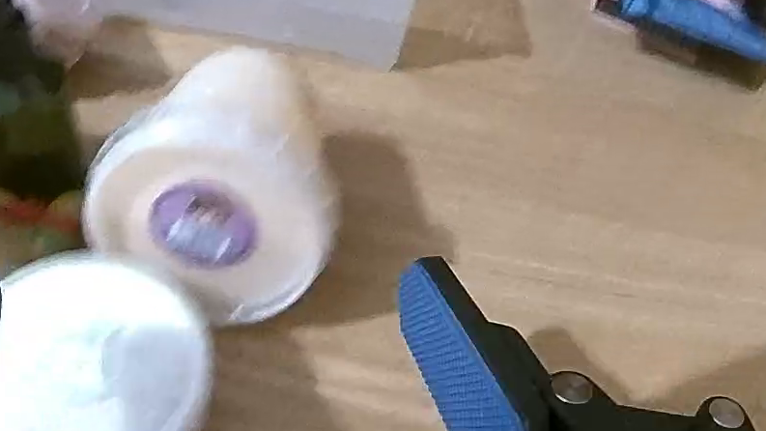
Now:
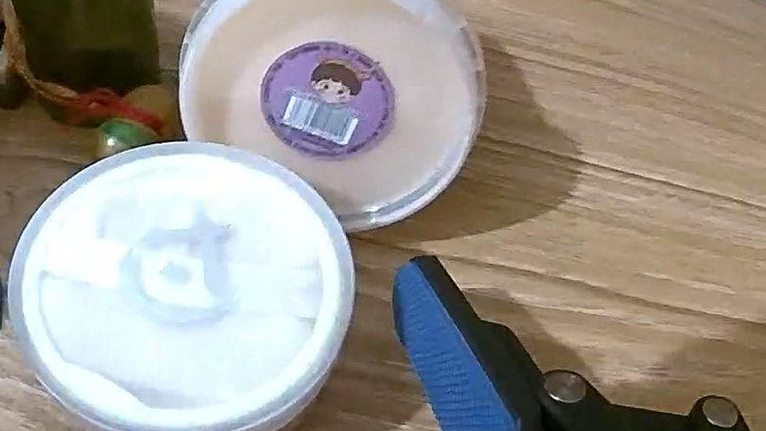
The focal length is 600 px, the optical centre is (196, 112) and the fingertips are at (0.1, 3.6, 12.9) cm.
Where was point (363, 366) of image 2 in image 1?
out of view
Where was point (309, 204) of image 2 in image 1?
[184, 307]
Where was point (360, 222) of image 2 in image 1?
[227, 321]
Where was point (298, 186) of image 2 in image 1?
[177, 293]
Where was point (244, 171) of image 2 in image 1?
[135, 278]
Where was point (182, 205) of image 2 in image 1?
[84, 303]
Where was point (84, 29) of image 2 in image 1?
[17, 148]
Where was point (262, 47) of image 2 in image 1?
[152, 180]
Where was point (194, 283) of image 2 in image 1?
[92, 363]
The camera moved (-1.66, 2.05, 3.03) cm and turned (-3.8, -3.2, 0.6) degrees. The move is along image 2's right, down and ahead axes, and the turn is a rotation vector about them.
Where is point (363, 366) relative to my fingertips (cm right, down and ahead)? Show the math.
Match in image 1: out of view, so can't triangulate
Depth ≈ 11.9 cm
Right of the camera ≈ 3.6 cm
Down from the camera ≈ 5.6 cm
Offset = (right, down, depth) − fingertips = (3.6, 5.6, 11.9) − (0.1, 3.6, 12.9) = (3.5, 2.0, -1.0) cm
If I closed now, would that point be between the fingertips? maybe
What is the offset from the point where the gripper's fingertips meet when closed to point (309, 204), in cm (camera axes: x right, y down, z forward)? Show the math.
Match in image 1: (184, 307)
Lens distortion: small
Without the rotation = (184, 307) rotated by (3.8, 3.2, -0.6) degrees = (219, 264)
Parallax in x = 219 − 309 = -90 px
Pixels from centre = 219 − 196 = 23 px
Depth = (focal length × move right − pixels from centre × move ahead) / parallax = (600 × (-1.66) − 23 × 3.03) / (-90) = (-996 − 69.69) / (-90) = -1065.69 / (-90) = 11.8 cm
Right of the camera = (x − centre x) × depth / focal length = (309 − 196) × 11.8 / 600 = 2.2 cm
Down from the camera = (y − centre y) × depth / focal length = (204 − 112) × 11.8 / 600 = 1.8 cm
Offset = (right, down, depth) − fingertips = (2.2, 1.8, 11.8) − (0.1, 3.6, 12.9) = (2.1, -1.8, -1.1) cm
If I closed now, would that point be between the fingertips? no
